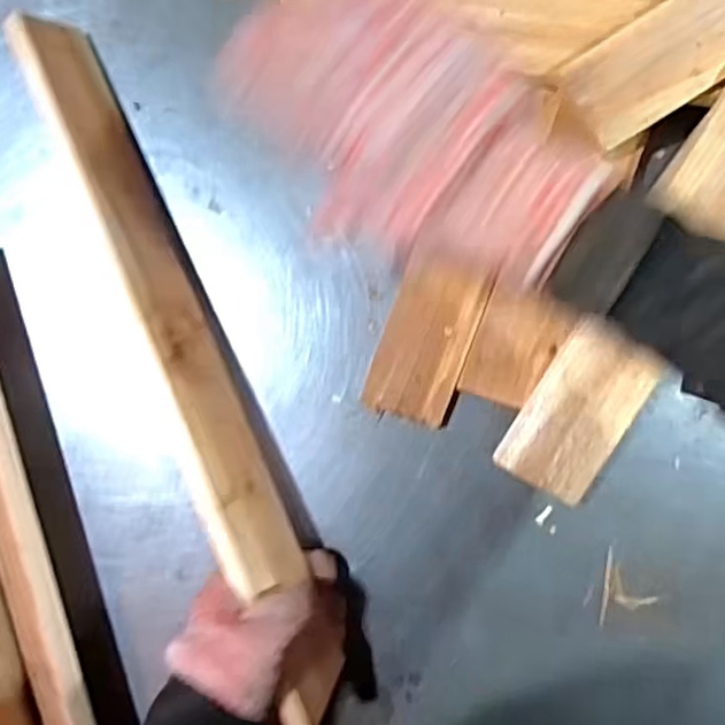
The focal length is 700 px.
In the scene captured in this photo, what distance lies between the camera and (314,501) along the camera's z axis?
19.63 inches

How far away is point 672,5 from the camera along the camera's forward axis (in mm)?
439

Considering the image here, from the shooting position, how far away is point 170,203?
1.644ft

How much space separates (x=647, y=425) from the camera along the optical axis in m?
0.49

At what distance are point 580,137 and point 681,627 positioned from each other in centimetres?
33.6

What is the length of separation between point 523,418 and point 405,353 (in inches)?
3.57

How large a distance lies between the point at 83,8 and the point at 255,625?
0.44m

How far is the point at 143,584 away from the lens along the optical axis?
50.1 cm

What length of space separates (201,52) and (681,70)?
0.32 m

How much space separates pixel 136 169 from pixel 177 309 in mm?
110

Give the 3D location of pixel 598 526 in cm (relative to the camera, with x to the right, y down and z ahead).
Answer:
(16.2, 11.4, 49.5)

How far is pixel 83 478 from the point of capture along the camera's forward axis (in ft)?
1.66

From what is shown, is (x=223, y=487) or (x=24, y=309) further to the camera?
(x=24, y=309)

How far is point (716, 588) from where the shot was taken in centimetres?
49.0

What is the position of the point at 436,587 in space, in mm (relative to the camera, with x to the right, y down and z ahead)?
(51, 158, 495)

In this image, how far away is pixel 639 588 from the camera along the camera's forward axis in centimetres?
49.4

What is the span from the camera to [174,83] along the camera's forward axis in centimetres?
50.2

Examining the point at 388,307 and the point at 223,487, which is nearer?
the point at 223,487

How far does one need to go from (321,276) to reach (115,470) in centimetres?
20.7

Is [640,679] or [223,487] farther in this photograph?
[640,679]

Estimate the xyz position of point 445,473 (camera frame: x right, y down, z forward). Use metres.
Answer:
(0.057, 0.078, 0.495)
